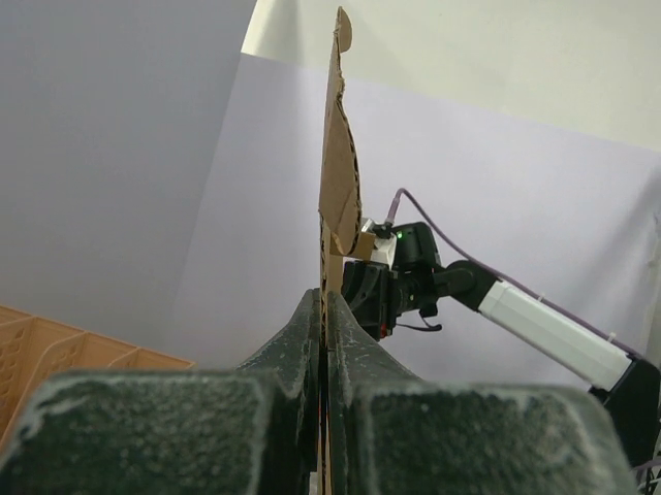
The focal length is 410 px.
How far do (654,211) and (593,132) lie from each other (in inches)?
8.19

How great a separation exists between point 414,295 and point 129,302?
0.618 m

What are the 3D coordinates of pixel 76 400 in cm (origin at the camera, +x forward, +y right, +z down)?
(3.7, -2.3, 1.4)

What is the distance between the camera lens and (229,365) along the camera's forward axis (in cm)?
95.6

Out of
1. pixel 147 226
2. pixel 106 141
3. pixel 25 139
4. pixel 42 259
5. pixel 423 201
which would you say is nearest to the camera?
pixel 25 139

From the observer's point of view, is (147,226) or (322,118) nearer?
(147,226)

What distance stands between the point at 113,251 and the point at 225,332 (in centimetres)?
31.9

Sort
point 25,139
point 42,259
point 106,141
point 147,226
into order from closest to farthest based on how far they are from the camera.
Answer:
point 25,139
point 42,259
point 106,141
point 147,226

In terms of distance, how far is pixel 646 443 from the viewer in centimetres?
45.0

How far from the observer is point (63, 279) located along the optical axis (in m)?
0.691

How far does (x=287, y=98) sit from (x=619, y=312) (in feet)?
2.807

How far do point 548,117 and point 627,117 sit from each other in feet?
0.527

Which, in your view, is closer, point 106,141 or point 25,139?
point 25,139

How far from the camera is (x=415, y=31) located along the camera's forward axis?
3.095 feet

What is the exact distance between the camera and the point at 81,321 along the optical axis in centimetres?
75.0

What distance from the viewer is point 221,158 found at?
979mm

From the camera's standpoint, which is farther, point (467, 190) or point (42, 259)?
point (467, 190)

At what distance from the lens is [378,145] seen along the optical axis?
3.041ft

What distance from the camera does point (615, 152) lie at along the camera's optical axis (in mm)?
849

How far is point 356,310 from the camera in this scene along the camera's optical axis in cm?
51.6

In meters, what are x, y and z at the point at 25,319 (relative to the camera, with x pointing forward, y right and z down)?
(0.557, -0.424, 0.096)

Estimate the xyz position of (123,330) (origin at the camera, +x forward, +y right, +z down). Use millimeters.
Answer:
(861, -441, 172)

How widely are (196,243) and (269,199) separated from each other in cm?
21.4
